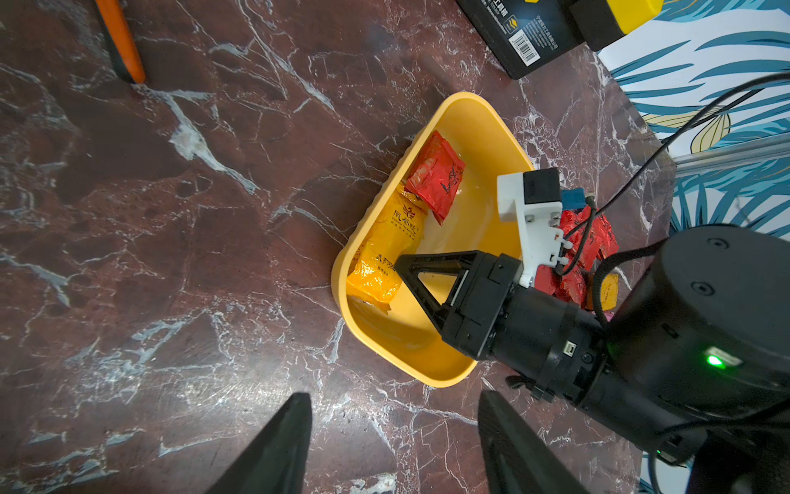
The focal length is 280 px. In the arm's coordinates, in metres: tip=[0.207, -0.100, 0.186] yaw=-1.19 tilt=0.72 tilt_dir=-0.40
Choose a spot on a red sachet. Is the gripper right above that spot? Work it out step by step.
Red sachet: at (437, 175)
Going straight down, the gripper lands at: (289, 312)
Error right in the picture ≈ 0.135 m
Error up in the picture ≈ 0.120 m
Picture right, in the arm's axes = (cos(yaw), sin(yaw)) = (cos(-1.19), sin(-1.19)) = (0.372, -0.928)
Picture up, in the arm's axes = (-sin(yaw), cos(yaw)) = (0.928, 0.372)
Move = error right × picture right + error up × picture up = 0.135 × (0.372, -0.928) + 0.120 × (0.928, 0.372) = (0.162, -0.081) m
Goal = tip + move = (0.207, -0.100) + (0.162, -0.081) = (0.369, -0.181) m
Length of the move = √(0.162² + (-0.081)²) = 0.181 m
Lined up (within 0.02 m)? 0.181 ≥ 0.02, so no
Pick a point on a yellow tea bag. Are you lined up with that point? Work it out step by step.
Yellow tea bag: at (393, 237)
Going straight down, the gripper lands at: (289, 312)
Error right in the picture ≈ 0.084 m
Error up in the picture ≈ 0.061 m
Picture right, in the arm's axes = (cos(yaw), sin(yaw)) = (cos(-1.19), sin(-1.19)) = (0.372, -0.928)
Picture up, in the arm's axes = (-sin(yaw), cos(yaw)) = (0.928, 0.372)
Move = error right × picture right + error up × picture up = 0.084 × (0.372, -0.928) + 0.061 × (0.928, 0.372) = (0.088, -0.055) m
Goal = tip + move = (0.207, -0.100) + (0.088, -0.055) = (0.295, -0.155) m
Length of the move = √(0.088² + (-0.055)²) = 0.104 m
Lined up (within 0.02 m)? 0.104 ≥ 0.02, so no
